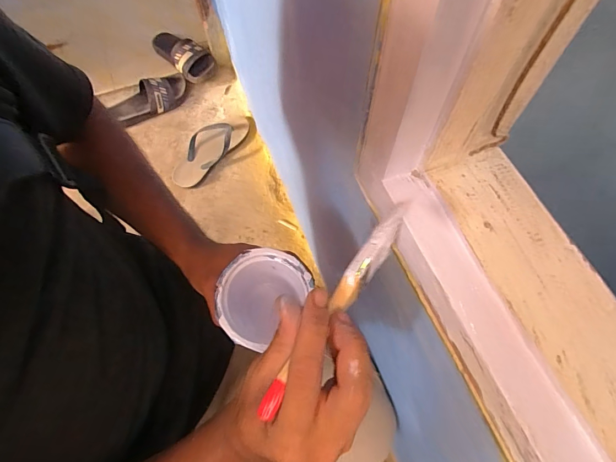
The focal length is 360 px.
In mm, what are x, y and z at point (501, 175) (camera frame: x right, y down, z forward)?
(156, -45, 289)

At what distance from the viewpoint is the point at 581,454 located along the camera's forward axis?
0.21m

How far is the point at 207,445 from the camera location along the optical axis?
269mm

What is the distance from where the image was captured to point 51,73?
32.1 cm

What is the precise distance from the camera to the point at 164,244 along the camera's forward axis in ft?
1.32

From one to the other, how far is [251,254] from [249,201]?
1.924 ft

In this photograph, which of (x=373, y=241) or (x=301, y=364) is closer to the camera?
(x=301, y=364)

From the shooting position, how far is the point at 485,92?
0.743 feet

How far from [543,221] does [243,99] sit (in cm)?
95.5

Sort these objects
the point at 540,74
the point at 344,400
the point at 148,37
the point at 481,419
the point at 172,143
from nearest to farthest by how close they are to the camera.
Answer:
the point at 344,400
the point at 540,74
the point at 481,419
the point at 172,143
the point at 148,37

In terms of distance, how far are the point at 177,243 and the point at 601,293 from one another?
37.5cm

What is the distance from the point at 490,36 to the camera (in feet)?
0.62

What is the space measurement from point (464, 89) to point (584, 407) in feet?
0.67

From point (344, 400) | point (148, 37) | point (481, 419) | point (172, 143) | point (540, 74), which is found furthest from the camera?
point (148, 37)

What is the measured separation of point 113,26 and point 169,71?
33.8 cm

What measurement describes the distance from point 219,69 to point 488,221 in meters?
1.04

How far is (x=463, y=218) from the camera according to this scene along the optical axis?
272 millimetres

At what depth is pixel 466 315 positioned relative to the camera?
24.7cm

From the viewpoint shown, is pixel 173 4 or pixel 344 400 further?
pixel 173 4

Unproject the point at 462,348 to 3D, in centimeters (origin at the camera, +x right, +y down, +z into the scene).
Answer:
(11.1, 8.5, 25.8)

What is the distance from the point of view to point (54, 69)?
325mm

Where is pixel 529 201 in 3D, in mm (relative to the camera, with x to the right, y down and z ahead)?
(172, -23, 278)

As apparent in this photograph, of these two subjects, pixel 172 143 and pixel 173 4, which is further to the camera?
pixel 173 4
